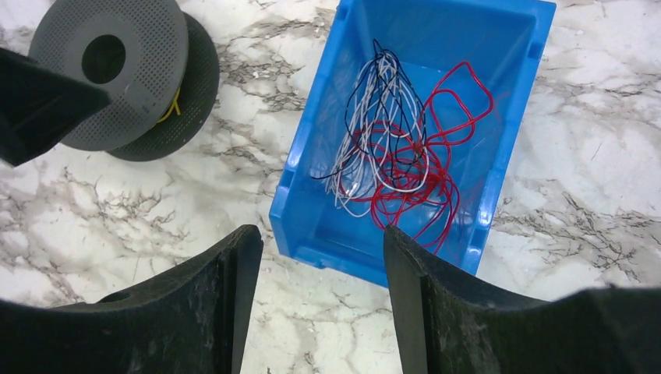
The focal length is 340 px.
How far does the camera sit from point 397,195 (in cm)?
34.2

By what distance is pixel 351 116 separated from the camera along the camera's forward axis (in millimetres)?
335

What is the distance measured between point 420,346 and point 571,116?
1.113 ft

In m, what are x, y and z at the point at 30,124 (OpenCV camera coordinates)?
(-0.199, -0.043, 0.220)

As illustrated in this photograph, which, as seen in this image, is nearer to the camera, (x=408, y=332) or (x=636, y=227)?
(x=408, y=332)

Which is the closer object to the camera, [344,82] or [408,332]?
[408,332]

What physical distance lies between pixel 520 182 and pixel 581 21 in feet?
0.569

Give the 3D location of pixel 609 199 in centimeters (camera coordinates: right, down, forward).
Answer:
(25.9, 0.9, 31.3)

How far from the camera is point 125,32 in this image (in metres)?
0.354

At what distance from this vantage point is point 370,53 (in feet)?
1.102

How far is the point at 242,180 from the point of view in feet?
1.258

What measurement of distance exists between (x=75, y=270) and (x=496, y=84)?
0.515 metres

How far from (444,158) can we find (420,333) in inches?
10.94

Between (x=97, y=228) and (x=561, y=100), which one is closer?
(x=561, y=100)

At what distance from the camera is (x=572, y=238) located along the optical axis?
0.315 meters

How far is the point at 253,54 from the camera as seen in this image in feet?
1.301

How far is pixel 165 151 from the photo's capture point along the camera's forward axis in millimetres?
403
